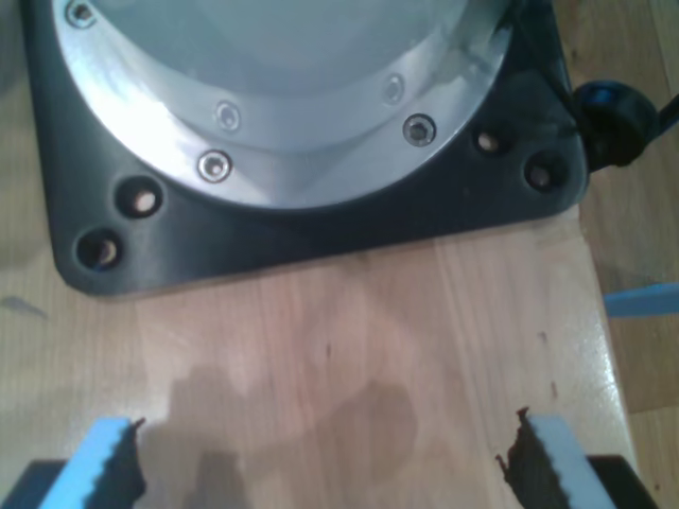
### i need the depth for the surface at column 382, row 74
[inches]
4.1

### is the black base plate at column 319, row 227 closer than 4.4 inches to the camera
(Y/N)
N

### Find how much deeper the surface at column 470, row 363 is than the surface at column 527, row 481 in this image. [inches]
2.3

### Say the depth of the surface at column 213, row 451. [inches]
6.9

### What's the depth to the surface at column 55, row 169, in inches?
6.9

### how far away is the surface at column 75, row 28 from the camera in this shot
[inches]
6.6

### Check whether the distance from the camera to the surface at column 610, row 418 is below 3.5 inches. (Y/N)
N

